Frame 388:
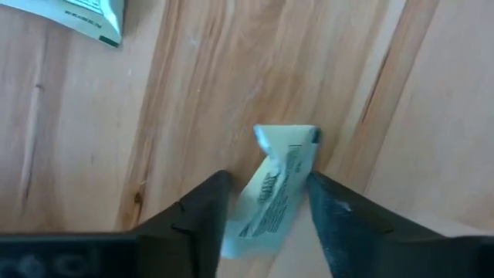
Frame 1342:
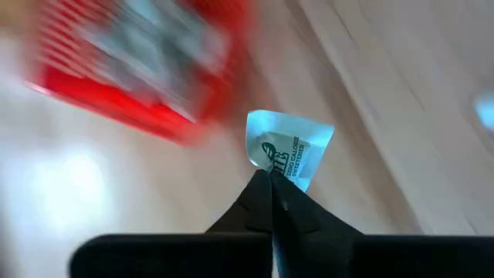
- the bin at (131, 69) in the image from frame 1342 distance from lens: 20 centimetres
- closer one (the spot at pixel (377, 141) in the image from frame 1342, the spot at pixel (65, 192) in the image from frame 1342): the spot at pixel (377, 141) in the image from frame 1342
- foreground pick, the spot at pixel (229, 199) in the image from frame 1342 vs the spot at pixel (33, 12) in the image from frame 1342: the spot at pixel (229, 199) in the image from frame 1342
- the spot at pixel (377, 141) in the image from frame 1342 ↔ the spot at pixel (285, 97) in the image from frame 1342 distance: 7 centimetres
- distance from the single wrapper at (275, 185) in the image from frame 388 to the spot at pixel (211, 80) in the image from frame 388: 5 centimetres
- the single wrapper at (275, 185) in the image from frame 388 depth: 9 centimetres
